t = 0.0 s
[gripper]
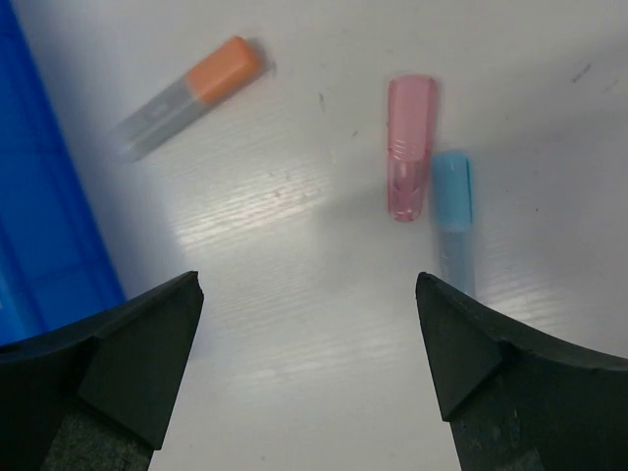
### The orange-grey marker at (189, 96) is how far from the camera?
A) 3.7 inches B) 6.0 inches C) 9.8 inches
C

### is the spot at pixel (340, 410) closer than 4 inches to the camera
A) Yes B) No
B

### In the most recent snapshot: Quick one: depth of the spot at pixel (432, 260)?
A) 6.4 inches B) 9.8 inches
B

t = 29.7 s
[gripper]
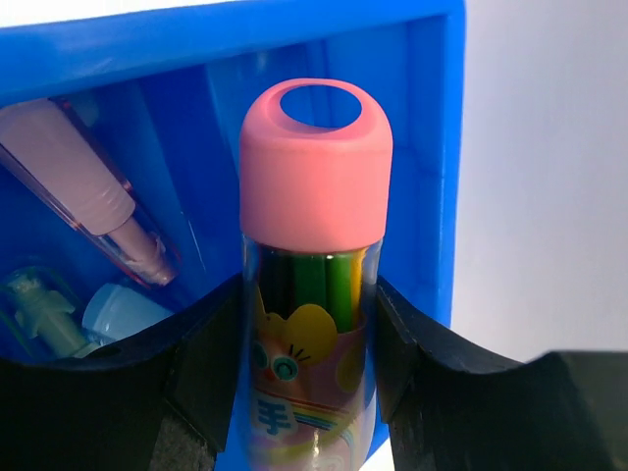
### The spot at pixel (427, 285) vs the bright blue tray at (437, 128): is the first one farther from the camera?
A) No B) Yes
B

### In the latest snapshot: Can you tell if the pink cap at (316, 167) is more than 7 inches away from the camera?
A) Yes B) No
B

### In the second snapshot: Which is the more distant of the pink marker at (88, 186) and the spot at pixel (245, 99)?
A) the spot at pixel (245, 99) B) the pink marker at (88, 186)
A

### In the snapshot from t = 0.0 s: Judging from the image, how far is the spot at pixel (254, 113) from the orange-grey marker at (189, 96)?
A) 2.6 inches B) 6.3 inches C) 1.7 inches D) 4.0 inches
C

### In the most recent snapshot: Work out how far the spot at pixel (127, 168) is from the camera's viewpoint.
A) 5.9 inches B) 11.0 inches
A

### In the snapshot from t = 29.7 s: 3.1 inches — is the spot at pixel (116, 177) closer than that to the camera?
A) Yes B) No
B

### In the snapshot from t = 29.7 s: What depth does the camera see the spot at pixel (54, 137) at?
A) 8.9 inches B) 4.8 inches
B

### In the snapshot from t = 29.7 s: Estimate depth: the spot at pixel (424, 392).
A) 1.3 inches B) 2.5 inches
B

